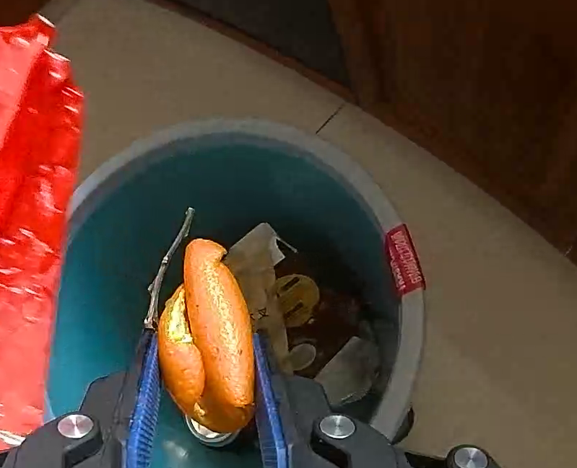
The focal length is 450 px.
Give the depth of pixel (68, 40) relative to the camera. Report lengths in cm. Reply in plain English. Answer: About 105.2 centimeters.
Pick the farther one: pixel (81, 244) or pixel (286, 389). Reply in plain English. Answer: I'd go with pixel (81, 244).
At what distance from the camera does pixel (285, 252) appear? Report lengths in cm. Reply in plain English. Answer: I'd say 31.8 centimeters.
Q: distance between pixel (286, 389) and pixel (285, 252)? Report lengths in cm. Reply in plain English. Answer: My estimate is 22.6 centimeters.
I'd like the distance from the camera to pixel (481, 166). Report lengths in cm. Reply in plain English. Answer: Depth: 52.8 centimeters.
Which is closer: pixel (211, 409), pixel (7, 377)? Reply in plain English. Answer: Pretty sure it's pixel (211, 409).
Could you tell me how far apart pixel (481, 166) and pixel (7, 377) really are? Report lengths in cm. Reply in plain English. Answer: Looks like 54.6 centimeters.
